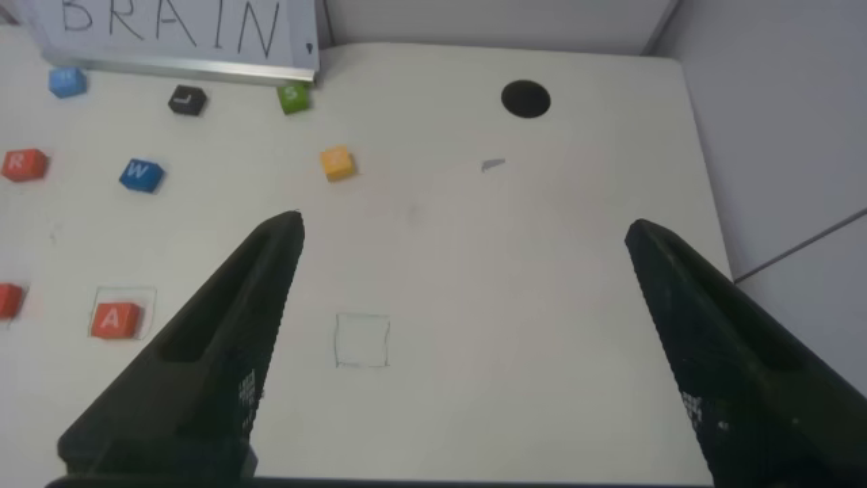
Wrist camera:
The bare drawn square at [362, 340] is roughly 50mm across.
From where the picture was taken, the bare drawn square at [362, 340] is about 404mm away.
